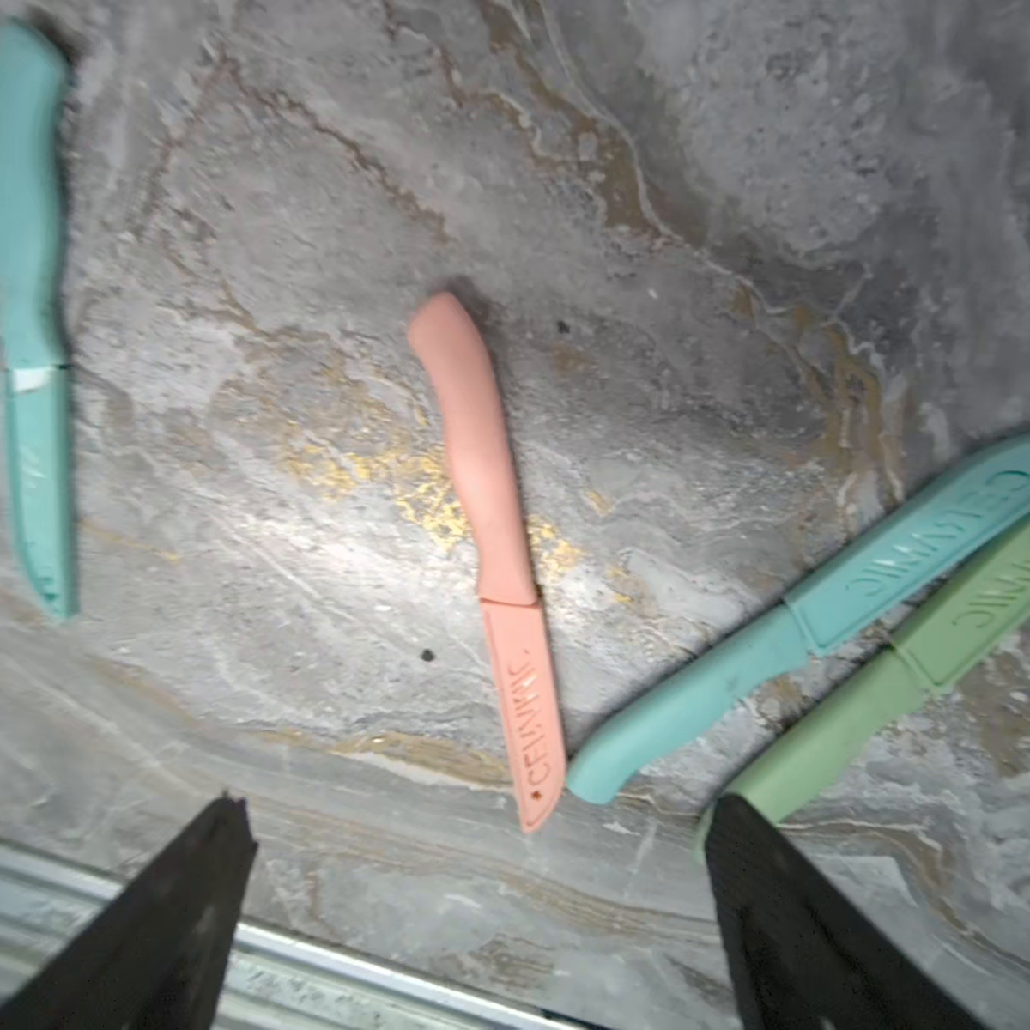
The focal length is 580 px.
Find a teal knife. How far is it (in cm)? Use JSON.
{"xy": [28, 69], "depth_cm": 15.4}
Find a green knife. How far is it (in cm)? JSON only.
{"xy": [990, 598], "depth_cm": 16.2}
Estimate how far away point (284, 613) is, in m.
0.199
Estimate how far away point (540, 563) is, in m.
0.182
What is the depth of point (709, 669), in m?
0.174
